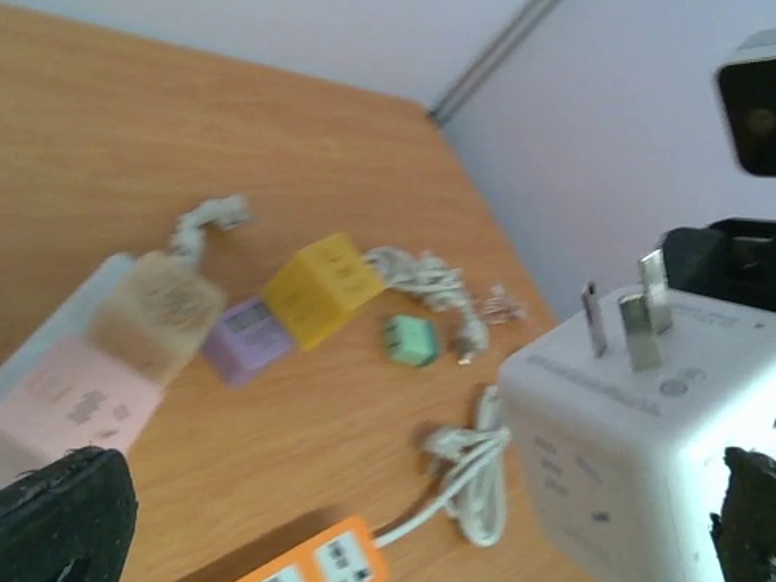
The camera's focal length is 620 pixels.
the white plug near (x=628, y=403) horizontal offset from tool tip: right by 4.2 cm
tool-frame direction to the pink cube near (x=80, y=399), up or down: down
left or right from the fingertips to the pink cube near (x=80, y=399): left
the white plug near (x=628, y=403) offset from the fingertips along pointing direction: 3.1 cm
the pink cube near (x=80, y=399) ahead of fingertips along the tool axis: 16.3 cm
